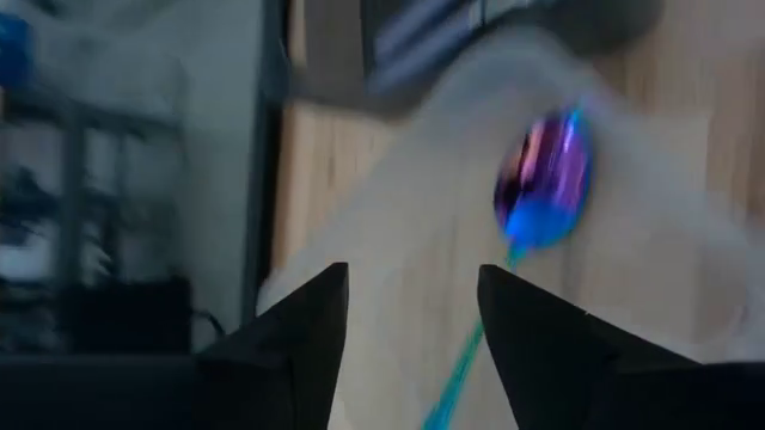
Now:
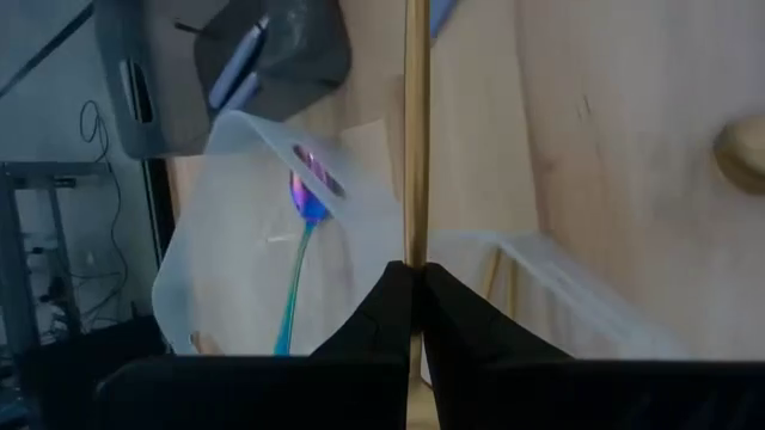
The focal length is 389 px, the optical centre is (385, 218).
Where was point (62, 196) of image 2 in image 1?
[132, 145]
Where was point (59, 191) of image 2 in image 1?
[130, 139]
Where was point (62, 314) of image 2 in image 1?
[108, 261]
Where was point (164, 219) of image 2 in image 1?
[269, 193]
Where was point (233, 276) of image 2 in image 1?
[352, 289]
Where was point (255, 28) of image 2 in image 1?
out of view
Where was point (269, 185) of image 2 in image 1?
[445, 179]
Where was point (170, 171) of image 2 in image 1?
[288, 135]
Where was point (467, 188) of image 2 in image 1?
out of view
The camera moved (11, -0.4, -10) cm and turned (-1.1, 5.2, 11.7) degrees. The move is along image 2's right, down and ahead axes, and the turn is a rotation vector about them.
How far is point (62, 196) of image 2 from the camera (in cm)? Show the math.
In image 1: (132, 145)
Lens distortion: small
Without the rotation = (132, 145) rotated by (1.1, -5.2, -11.7) degrees = (67, 192)
Parallax in x = 67 - 62 = 5 px, too small to triangulate
Depth by eye ≈ 241.3 cm
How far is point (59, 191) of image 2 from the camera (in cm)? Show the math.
In image 1: (130, 139)
Lens distortion: small
Without the rotation = (130, 139) rotated by (1.1, -5.2, -11.7) degrees = (63, 187)
Parallax in x = 63 - 59 = 4 px, too small to triangulate
Depth by eye ≈ 239.1 cm
